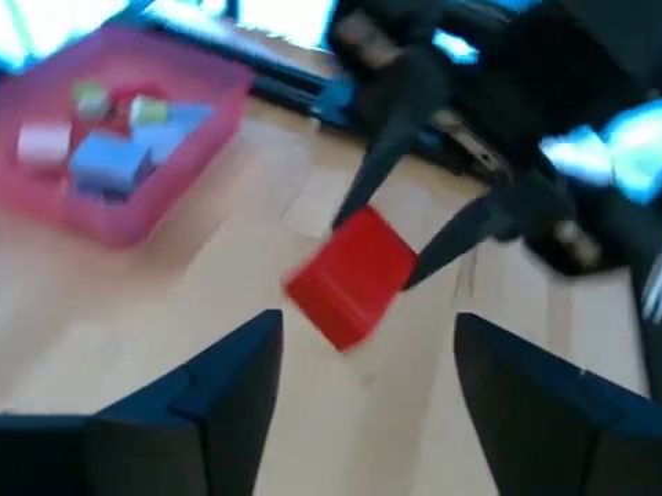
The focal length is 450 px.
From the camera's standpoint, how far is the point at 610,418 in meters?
0.059

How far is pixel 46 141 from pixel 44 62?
88 millimetres

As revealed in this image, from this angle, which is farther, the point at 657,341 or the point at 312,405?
the point at 657,341

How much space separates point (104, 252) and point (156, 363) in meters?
0.121

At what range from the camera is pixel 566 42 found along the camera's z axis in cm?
17.5

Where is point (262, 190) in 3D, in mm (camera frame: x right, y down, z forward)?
(-74, -61, 480)

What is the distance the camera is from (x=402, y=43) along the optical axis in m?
0.208

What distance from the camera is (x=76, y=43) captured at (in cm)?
48.4

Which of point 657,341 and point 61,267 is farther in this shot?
point 657,341

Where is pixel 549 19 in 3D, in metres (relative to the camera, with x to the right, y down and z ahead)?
(0.086, -0.090, 0.176)

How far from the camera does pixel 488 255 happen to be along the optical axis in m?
0.477

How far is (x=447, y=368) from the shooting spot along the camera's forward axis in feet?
1.244

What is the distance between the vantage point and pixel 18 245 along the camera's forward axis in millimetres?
382

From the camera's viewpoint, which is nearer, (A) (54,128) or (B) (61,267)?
(B) (61,267)

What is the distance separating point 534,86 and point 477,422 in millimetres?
161

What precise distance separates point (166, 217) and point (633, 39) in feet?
1.267

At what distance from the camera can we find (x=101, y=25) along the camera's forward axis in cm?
51.6
